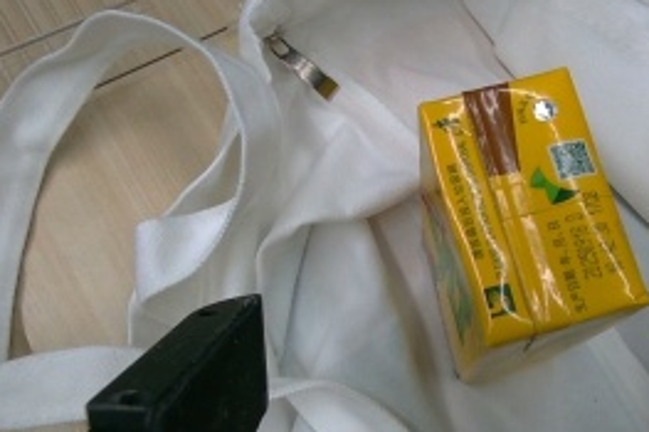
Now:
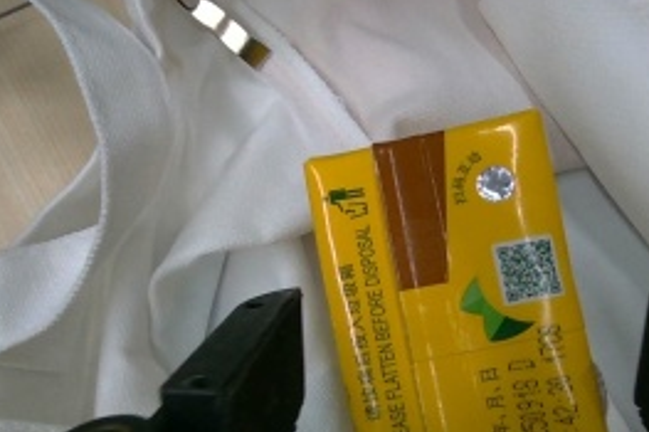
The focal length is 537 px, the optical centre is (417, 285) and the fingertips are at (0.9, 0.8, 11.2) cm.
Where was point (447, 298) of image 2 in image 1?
[521, 179]
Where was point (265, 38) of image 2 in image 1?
[334, 76]
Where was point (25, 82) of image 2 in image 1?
[140, 122]
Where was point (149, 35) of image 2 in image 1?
[261, 67]
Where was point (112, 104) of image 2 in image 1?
[247, 108]
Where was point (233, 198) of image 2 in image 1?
[321, 186]
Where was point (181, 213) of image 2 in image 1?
[278, 202]
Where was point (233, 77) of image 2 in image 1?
[310, 107]
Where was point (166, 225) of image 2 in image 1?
[269, 209]
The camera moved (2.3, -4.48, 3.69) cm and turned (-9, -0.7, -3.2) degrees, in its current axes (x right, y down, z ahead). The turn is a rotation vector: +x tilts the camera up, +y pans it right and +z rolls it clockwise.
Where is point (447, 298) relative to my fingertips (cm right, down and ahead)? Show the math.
Match in image 1: (521, 179)
Lens distortion: small
Without the rotation = (521, 179) rotated by (9, 0.7, 3.2) degrees = (541, 94)
Parallax in y = 94 - 298 = -204 px
Pixels from centre = 94 - 285 = -191 px
Depth = (focal length × move down - pixels from centre × move ahead) / parallax = (537 × (-4.48) - (-191) × 3.69) / (-204) = (-2405.76 - (-704.79)) / (-204) = -1700.97 / (-204) = 8.3 cm
Right of the camera = (x - centre x) × depth / focal length = (447 - 417) × 8.3 / 537 = 0.5 cm
Down from the camera = (y - centre y) × depth / focal length = (298 - 285) × 8.3 / 537 = 0.2 cm
From the fingertips = (right, down, depth) - fingertips = (0.5, 0.2, 8.3) - (0.9, 0.8, 11.2) = (-0.4, -0.6, -2.9) cm
Between the fingers? maybe
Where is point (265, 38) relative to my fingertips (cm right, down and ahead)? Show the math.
Match in image 1: (334, 76)
Lens distortion: small
Without the rotation = (334, 76) rotated by (9, 0.7, 3.2) degrees = (350, -32)
Parallax in x = 350 - 265 = 85 px
Pixels from centre = 350 - 417 = -67 px
Depth = (focal length × move right - pixels from centre × move ahead) / parallax = (537 × 2.3 - (-67) × 3.69) / 85 = (1235.1 - (-247.23)) / 85 = 1482.33 / 85 = 17.4 cm
Right of the camera = (x - centre x) × depth / focal length = (265 - 417) × 17.4 / 537 = -4.9 cm
Down from the camera = (y - centre y) × depth / focal length = (38 - 285) × 17.4 / 537 = -8.0 cm
From the fingertips = (right, down, depth) - fingertips = (-4.9, -8.0, 17.4) - (0.9, 0.8, 11.2) = (-5.8, -8.8, 6.2) cm
Between the fingers? no
